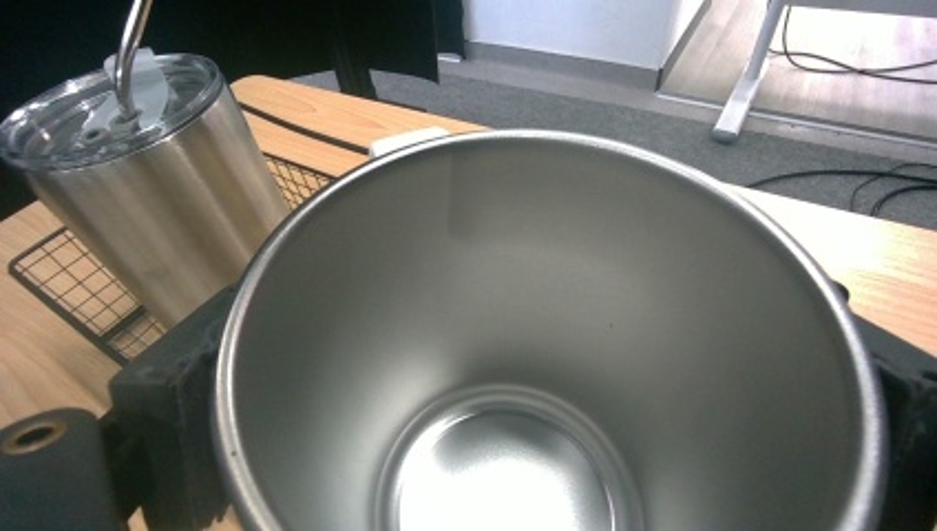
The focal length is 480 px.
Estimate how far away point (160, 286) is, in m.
0.223
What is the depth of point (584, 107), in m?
1.716
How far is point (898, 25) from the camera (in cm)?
185.8
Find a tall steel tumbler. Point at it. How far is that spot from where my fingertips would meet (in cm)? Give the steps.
Where the fingertips would meet: at (505, 293), depth ≈ 11.2 cm
Tall steel tumbler: at (158, 186), depth ≈ 18.9 cm
Forward = object depth - fingertip depth = 18.9 - 11.2 = 7.7 cm
Right of the fingertips ≈ -13.2 cm
Down from the fingertips ≈ -3.7 cm
Total distance = sqrt(forward^2 + right^2 + down^2) = sqrt(7.7^2 + (-13.2)^2 + (-3.7)^2) = 15.7 cm
